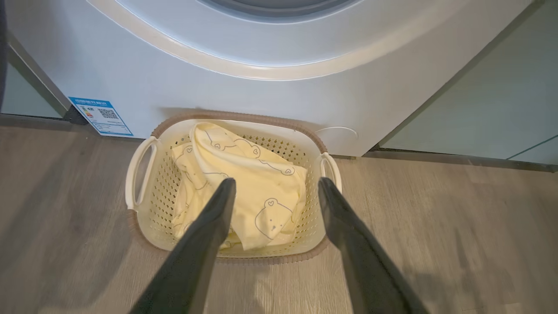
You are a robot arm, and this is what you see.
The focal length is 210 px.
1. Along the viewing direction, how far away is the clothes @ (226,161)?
34 cm
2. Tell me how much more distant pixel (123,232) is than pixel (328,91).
6 cm
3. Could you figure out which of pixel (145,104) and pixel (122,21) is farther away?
pixel (145,104)
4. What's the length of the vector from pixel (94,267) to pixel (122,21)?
40 cm
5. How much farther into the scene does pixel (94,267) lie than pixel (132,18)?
12 cm
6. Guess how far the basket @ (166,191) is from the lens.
36 cm
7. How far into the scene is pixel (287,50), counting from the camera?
28 cm
